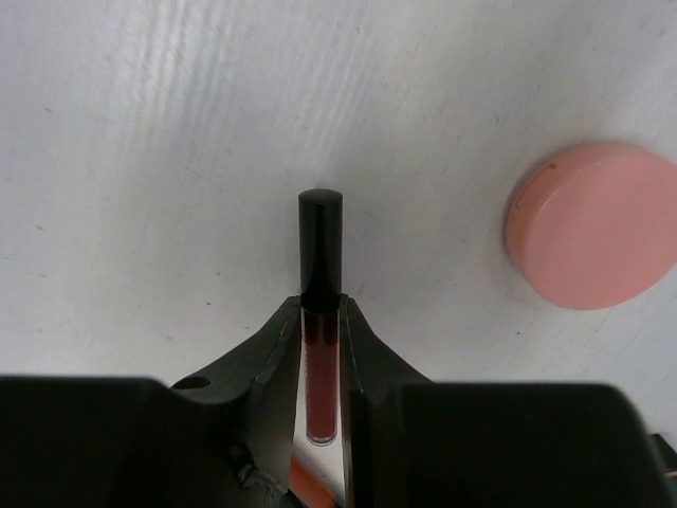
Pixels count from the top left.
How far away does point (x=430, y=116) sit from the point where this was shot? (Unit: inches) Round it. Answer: 5 inches
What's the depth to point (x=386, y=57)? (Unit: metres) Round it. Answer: 0.12 metres
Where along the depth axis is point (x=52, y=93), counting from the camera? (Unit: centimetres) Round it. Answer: 12 centimetres
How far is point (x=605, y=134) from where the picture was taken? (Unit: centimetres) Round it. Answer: 13 centimetres
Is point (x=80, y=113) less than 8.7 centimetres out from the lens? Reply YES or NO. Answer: NO
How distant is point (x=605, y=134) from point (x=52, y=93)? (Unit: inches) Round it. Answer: 7 inches
